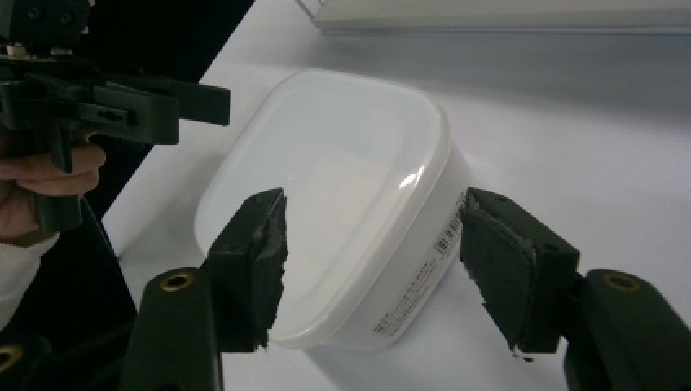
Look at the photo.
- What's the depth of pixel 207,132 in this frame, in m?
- Approximately 0.384 metres.
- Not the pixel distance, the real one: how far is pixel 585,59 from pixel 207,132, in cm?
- Close to 34.1 centimetres.
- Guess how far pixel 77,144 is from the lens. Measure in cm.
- Around 22.7 centimetres.
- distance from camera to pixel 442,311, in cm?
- It's roughly 16.2 centimetres from the lens.
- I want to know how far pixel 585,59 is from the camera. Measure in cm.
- 17.2 centimetres.
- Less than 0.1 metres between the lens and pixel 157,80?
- No
